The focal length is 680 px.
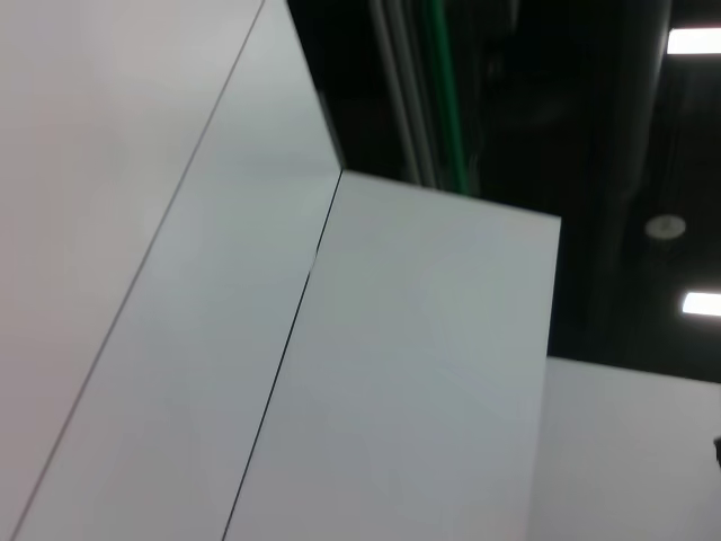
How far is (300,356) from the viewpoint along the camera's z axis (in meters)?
1.016

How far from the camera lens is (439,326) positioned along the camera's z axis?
42.62 inches

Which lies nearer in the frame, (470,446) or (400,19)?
(470,446)

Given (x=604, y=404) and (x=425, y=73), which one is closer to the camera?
(x=604, y=404)

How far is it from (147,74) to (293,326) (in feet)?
1.630

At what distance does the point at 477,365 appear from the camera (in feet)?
3.448

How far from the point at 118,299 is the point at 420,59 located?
208.4cm

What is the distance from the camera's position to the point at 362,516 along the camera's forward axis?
0.906 metres

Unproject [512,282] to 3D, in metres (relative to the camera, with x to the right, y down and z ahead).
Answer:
(0.265, 0.015, 1.147)

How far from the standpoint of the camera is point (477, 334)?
1083mm

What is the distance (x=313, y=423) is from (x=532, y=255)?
1.601 ft

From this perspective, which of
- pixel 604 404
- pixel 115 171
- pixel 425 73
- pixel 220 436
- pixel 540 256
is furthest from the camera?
pixel 425 73

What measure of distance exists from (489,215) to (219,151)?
59.7cm

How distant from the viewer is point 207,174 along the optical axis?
75.0cm

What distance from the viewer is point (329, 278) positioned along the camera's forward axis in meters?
1.099

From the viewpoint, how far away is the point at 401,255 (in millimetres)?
1149

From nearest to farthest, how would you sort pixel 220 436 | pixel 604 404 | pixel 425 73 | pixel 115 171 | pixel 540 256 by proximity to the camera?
pixel 115 171, pixel 220 436, pixel 540 256, pixel 604 404, pixel 425 73

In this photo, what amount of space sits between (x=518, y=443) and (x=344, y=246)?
1.355ft

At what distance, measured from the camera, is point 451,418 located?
3.264ft

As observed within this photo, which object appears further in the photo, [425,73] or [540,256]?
[425,73]

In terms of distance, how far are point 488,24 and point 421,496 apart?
6.672 ft

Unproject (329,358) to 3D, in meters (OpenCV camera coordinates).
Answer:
(-0.035, 0.128, 1.023)

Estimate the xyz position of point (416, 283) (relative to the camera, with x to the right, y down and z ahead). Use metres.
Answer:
(0.104, 0.016, 1.122)
